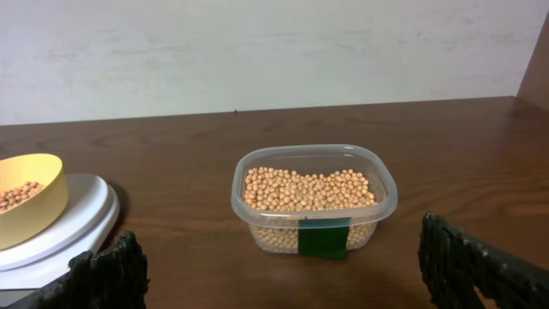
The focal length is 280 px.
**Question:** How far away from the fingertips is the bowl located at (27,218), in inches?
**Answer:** About 11.2 in.

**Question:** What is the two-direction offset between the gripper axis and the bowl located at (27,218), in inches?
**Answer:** 9.1 in to the left, then 3.6 in down.

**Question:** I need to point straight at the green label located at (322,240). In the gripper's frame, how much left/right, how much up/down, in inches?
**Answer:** 1.9 in to the right, then 4.5 in down.

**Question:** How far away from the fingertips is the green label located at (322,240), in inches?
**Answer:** About 7.2 in.

